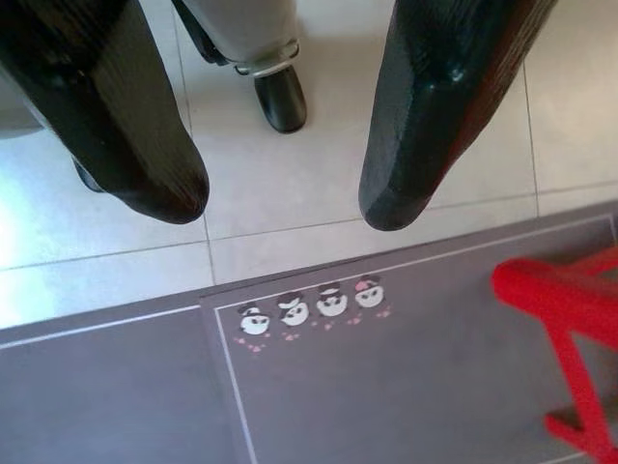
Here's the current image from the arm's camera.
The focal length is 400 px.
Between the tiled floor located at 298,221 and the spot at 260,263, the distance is 9.5 centimeters.
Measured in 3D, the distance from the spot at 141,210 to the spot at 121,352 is 66.6 centimeters.
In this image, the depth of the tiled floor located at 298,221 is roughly 66.2 centimeters.
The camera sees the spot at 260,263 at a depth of 66.2 centimeters.
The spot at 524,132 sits 67.6 centimeters from the camera.
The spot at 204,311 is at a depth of 65.9 centimeters.
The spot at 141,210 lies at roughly 8.8 centimeters from the camera.
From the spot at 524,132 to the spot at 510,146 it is 3.5 centimeters.
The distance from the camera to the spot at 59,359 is 65.6 centimeters.
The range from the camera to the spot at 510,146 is 67.6 centimeters.
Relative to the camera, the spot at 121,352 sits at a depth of 65.9 centimeters.
